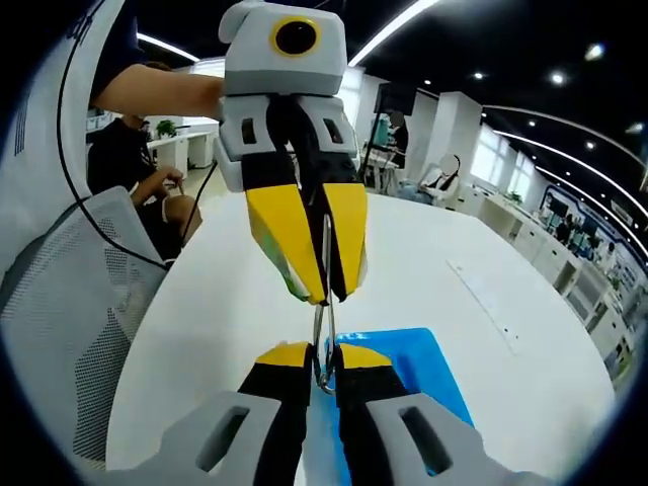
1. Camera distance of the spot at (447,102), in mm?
3105
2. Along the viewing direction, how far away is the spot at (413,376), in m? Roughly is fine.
0.20
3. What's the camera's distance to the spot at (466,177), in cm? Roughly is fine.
371
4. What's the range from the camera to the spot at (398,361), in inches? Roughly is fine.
9
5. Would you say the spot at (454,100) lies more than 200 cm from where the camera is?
yep
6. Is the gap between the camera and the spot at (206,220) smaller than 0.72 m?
yep
